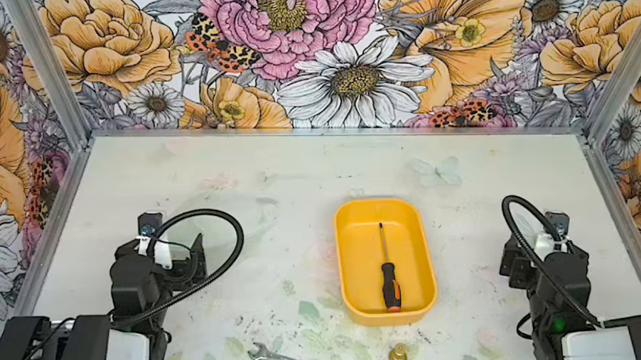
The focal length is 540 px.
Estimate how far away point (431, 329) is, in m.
0.94
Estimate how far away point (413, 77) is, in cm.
116.9
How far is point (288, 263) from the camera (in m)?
1.03
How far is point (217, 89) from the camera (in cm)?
119.5
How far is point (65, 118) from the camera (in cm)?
121.3
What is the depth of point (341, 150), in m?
1.22
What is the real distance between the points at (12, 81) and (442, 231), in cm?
87.0
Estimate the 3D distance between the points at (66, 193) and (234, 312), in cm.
51.6
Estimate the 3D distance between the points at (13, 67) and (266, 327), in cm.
67.5
